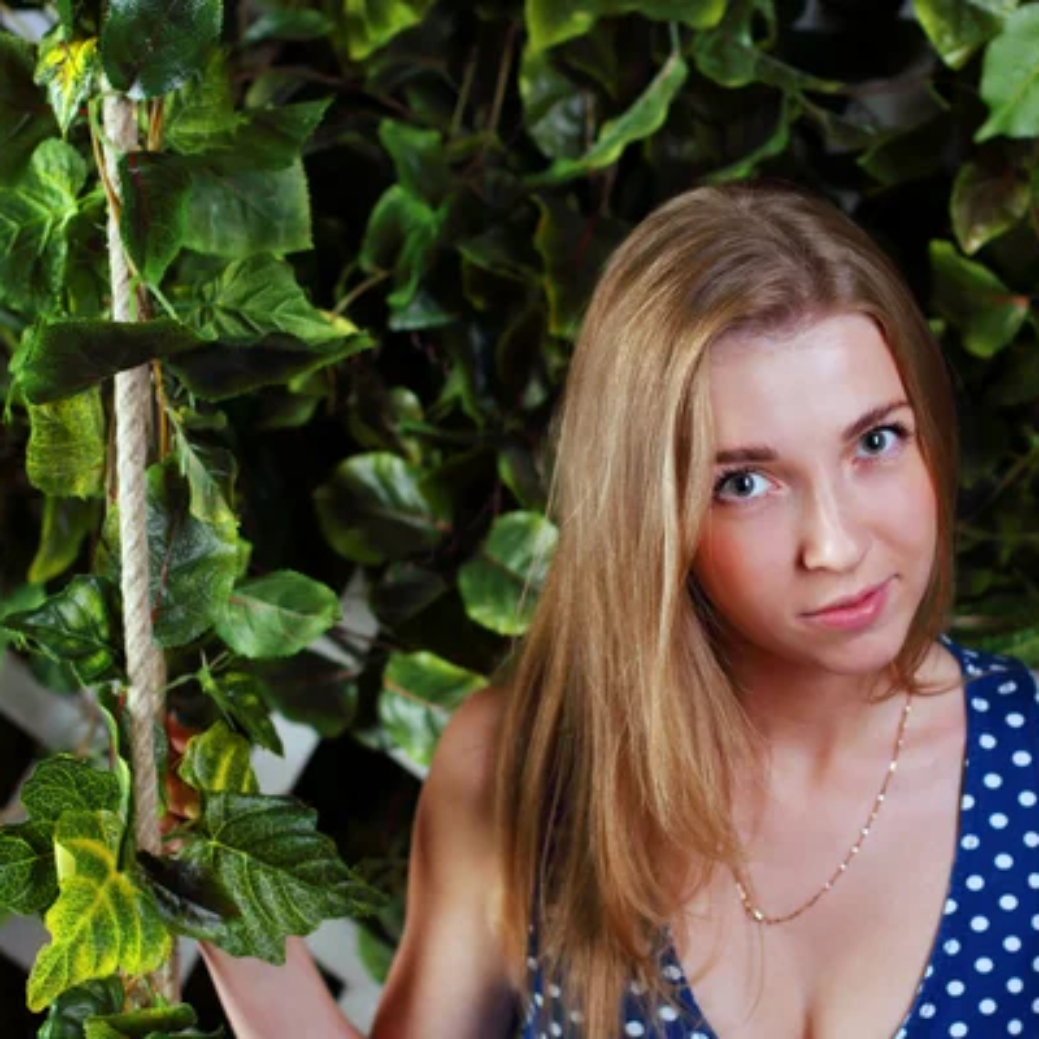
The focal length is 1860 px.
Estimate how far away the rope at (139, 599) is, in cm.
80.8
